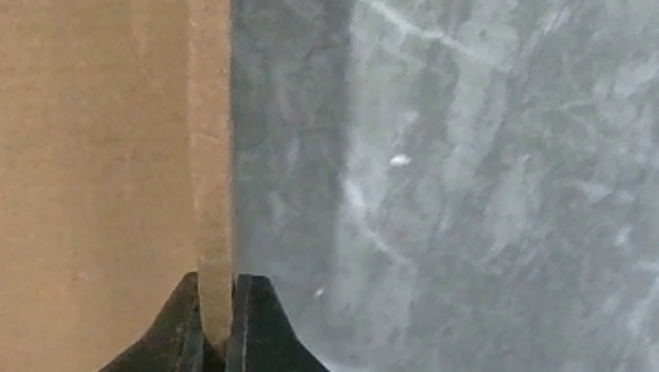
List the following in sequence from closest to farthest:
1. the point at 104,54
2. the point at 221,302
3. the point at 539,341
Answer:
the point at 221,302
the point at 104,54
the point at 539,341

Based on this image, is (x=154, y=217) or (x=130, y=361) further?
(x=154, y=217)

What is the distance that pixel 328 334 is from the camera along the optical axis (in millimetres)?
186

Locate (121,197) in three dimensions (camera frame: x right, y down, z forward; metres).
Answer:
(-0.043, 0.002, 0.161)

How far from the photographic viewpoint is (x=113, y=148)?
0.157 metres

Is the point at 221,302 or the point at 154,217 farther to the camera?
the point at 154,217

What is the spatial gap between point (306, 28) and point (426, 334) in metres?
0.078

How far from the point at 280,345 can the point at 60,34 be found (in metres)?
0.080

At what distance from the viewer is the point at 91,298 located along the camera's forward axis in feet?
0.549

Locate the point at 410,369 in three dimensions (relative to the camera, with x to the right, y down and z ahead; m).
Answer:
(0.019, 0.044, 0.194)

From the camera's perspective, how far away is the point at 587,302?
196 millimetres

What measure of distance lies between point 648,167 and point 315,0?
85 millimetres

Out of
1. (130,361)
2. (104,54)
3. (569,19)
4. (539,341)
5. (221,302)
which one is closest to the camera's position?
(130,361)

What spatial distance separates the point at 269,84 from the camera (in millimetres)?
163

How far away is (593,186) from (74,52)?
11.6 centimetres

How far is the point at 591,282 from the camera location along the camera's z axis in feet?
0.638

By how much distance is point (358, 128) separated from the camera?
0.559 feet

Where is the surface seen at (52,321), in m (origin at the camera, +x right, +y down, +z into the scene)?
(-0.060, 0.029, 0.168)

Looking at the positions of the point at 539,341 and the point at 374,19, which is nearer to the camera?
the point at 374,19

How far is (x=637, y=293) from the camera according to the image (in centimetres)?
19.8

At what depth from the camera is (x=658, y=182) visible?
0.617 feet

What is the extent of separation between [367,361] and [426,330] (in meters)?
0.016

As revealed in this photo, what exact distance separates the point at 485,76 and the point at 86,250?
91mm
